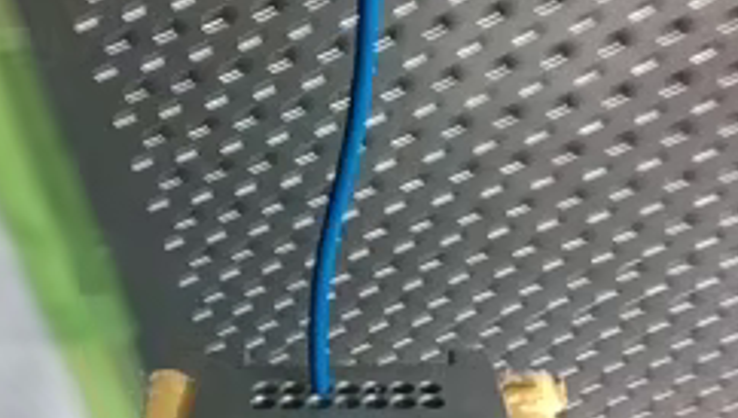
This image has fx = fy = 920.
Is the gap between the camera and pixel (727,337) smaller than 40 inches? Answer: yes
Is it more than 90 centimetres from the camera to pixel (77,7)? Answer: no
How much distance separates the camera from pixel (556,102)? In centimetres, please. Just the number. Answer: 35.2
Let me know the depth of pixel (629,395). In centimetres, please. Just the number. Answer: 42.4
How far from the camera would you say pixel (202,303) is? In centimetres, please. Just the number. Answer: 41.7
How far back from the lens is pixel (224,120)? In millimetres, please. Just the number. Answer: 368
